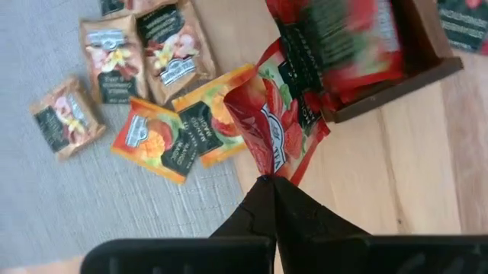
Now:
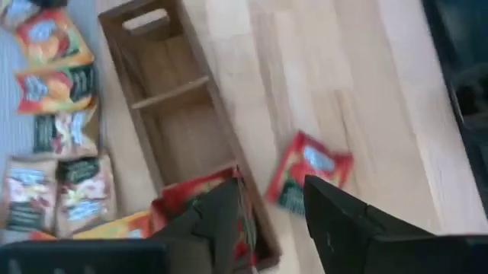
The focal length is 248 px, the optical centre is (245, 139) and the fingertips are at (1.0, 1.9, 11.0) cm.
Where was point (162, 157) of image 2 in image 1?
out of view
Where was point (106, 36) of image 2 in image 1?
out of view
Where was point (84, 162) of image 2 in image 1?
[163, 15]
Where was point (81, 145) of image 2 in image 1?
out of view
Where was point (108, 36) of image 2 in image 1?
out of view
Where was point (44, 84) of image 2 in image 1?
out of view
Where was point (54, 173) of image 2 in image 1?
[134, 33]
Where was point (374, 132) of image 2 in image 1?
out of view
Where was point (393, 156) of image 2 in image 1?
out of view
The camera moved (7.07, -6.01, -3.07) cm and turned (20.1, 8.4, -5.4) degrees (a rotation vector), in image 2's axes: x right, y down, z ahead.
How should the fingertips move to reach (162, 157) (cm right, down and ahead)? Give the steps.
In image 1: out of view, so can't triangulate
Depth by eye ≈ 22.6 cm
Right of the camera = (x - centre x) · depth / focal length = (162 - 245) · 22.6 / 248 = -7.6 cm
Down from the camera = (y - centre y) · depth / focal length = (157 - 139) · 22.6 / 248 = 1.6 cm
Offset = (right, down, depth) - fingertips = (-7.6, 1.6, 22.6) - (1.0, 1.9, 11.0) = (-8.6, -0.3, 11.6) cm
Between the fingers? no
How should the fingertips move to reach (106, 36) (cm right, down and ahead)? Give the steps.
In image 1: out of view, so can't triangulate
Depth by eye ≈ 20.9 cm
Right of the camera ≈ -11.9 cm
Down from the camera ≈ -8.8 cm
Offset = (right, down, depth) - fingertips = (-11.9, -8.8, 20.9) - (1.0, 1.9, 11.0) = (-12.9, -10.7, 9.9) cm
Between the fingers? no
